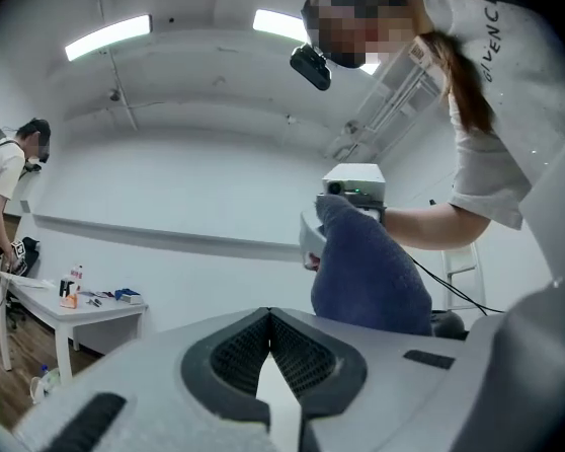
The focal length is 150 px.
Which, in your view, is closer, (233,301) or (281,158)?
(233,301)

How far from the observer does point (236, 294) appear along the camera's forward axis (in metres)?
1.359

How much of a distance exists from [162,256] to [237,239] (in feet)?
2.576

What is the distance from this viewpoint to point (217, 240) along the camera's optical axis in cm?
145.2

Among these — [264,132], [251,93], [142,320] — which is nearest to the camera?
[142,320]

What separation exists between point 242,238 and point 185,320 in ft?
3.213

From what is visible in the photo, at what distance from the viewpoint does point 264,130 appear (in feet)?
6.750

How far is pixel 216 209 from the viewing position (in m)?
1.526

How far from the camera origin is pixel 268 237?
162.0cm

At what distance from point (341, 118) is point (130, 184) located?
2881mm

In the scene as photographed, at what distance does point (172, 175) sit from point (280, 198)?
1.322 meters

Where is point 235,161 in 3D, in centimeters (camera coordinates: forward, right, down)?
(182.9, -58.9, -83.2)

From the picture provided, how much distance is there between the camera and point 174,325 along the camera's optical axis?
1.046 meters

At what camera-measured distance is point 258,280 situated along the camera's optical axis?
1.481 metres

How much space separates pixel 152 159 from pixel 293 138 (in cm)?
200.1

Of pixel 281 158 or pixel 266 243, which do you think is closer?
pixel 266 243

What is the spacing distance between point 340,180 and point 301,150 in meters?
2.405

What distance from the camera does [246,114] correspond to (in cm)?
181.0

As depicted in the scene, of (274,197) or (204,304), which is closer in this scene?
(204,304)

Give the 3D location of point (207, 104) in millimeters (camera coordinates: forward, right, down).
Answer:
(1595, -953, -1627)

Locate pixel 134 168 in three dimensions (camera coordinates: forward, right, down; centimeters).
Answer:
(133.7, -179.8, -74.3)

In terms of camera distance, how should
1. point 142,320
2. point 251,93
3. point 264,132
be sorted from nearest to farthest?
1. point 142,320
2. point 251,93
3. point 264,132

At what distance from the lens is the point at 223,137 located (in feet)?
6.320
